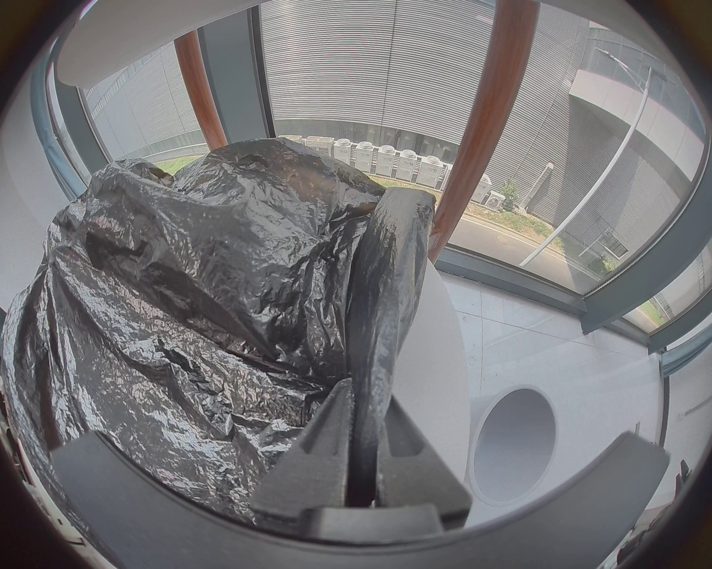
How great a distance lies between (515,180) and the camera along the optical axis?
0.391m

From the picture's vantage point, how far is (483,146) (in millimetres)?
105

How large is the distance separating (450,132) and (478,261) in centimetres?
45.1

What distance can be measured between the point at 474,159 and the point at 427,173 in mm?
430

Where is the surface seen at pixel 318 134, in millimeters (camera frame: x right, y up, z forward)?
(-103, 419, 449)

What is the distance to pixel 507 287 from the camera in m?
0.622

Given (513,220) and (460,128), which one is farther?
(513,220)

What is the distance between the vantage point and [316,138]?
46.1 cm

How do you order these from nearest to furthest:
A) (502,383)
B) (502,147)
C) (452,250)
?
1. (502,147)
2. (502,383)
3. (452,250)

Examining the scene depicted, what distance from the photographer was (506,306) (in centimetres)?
60.4

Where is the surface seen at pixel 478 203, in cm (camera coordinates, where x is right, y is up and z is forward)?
(37.3, 24.6, 49.5)

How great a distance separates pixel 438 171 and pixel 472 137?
431 millimetres

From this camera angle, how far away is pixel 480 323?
56.8cm

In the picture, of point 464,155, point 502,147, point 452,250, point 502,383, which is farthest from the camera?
point 452,250

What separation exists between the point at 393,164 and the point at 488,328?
1.957 feet

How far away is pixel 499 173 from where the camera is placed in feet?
1.292

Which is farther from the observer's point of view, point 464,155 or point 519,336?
point 519,336

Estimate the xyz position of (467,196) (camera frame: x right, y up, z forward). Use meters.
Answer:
(0.103, 0.082, 0.153)

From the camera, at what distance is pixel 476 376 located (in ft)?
1.584

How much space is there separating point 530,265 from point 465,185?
2.531 feet

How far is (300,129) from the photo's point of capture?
17.44 inches

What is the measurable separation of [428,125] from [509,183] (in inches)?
10.80

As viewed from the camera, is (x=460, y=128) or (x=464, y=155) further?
(x=460, y=128)
